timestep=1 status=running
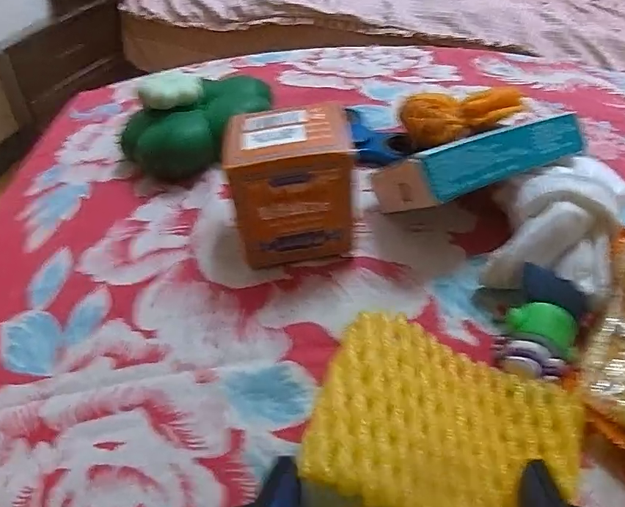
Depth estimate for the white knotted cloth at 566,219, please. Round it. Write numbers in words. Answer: Fifteen centimetres
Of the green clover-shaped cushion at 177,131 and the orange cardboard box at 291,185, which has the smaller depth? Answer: The orange cardboard box
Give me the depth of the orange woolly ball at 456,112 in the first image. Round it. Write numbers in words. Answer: Twenty-two centimetres
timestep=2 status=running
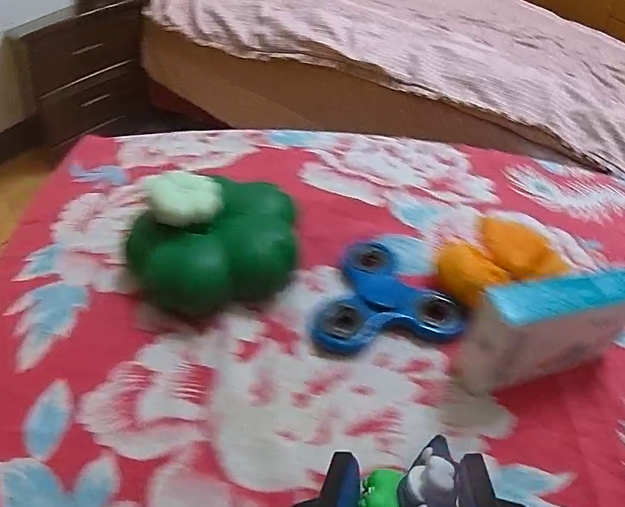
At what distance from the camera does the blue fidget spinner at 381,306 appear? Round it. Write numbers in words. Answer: Twenty centimetres
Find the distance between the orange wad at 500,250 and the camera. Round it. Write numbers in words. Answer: Twenty-two centimetres
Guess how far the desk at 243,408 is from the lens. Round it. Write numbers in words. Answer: Seventeen centimetres
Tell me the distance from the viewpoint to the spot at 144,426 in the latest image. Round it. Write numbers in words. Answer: Seventeen centimetres
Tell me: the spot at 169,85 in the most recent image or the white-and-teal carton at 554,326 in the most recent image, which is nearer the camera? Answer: The white-and-teal carton at 554,326 in the most recent image
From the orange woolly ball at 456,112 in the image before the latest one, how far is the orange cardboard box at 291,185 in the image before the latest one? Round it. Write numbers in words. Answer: Eleven centimetres
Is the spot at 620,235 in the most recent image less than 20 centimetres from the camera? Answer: No
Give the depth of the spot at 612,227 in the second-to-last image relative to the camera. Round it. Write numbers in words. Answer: Fifteen centimetres
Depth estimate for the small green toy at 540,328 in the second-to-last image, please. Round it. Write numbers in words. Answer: Thirteen centimetres
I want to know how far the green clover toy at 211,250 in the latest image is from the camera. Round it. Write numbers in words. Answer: Twenty-one centimetres
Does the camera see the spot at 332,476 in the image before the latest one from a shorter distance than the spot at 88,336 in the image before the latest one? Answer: Yes
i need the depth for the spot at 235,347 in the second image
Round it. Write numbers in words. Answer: Twenty centimetres
